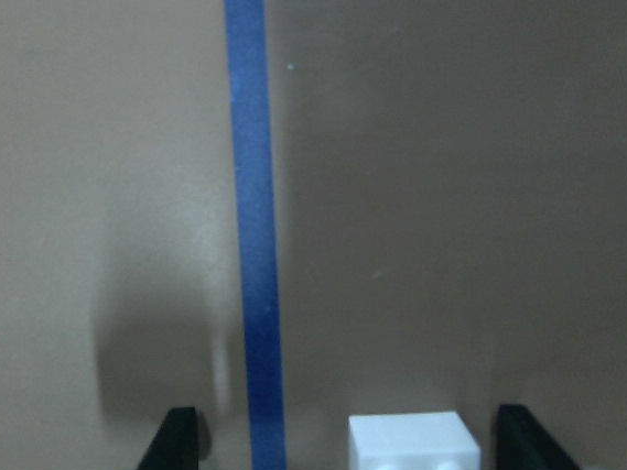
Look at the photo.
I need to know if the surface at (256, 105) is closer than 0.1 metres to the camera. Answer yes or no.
no
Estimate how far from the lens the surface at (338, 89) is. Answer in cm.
13.9 centimetres
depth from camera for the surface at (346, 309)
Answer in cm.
15.1 centimetres
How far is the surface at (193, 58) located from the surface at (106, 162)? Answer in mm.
37 millimetres
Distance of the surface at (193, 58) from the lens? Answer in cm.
13.6 centimetres
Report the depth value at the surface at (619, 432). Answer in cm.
16.3 centimetres
